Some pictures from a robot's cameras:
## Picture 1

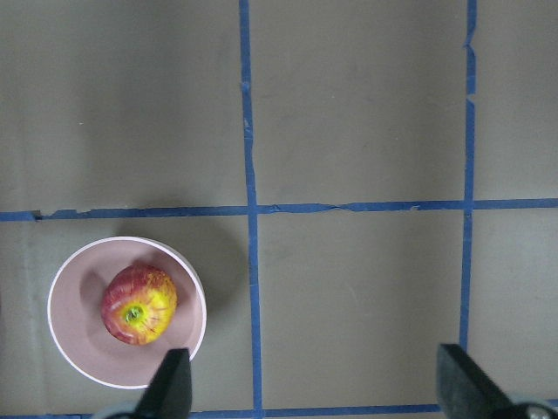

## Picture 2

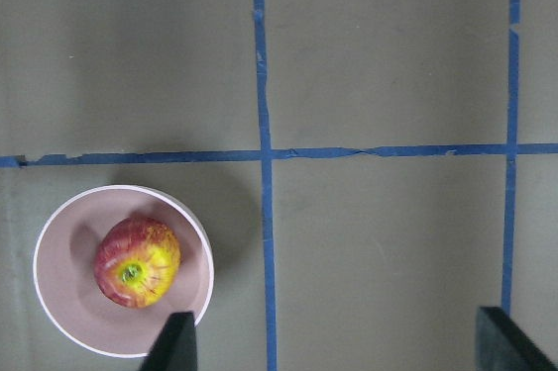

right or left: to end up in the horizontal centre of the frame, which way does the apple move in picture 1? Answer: right
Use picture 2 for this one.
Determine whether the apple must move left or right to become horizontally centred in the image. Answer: right
